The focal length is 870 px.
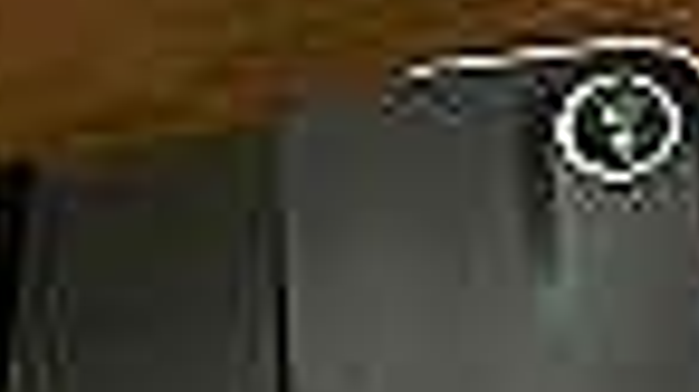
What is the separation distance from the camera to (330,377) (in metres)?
0.424

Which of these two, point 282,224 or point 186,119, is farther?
point 186,119

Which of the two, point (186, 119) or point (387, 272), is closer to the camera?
point (387, 272)

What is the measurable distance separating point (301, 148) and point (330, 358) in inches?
4.70

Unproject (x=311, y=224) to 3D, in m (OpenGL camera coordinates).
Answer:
(-0.021, -0.015, -0.459)

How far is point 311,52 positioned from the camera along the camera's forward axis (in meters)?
0.734

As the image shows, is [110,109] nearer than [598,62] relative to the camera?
No

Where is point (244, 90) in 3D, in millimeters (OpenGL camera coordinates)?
(-89, 87, -727)

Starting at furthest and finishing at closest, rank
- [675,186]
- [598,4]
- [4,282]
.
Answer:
[598,4] → [4,282] → [675,186]

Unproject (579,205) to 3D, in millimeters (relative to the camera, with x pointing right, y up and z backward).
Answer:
(110, -5, -435)

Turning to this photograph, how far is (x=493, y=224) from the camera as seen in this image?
0.440 metres

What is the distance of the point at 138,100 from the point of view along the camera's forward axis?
72.3cm

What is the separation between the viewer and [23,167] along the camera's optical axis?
549mm

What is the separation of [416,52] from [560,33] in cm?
10.9

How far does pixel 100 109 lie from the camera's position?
766 mm

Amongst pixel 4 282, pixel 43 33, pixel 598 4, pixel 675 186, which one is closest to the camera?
pixel 675 186

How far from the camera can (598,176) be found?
0.434 meters

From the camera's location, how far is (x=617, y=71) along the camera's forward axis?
449mm

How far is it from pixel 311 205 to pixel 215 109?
0.307 m

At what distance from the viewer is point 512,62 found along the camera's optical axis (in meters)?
0.462

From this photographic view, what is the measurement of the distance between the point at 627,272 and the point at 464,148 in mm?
101

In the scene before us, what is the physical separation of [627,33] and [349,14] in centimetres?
21.3

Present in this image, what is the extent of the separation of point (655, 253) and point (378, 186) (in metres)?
0.138
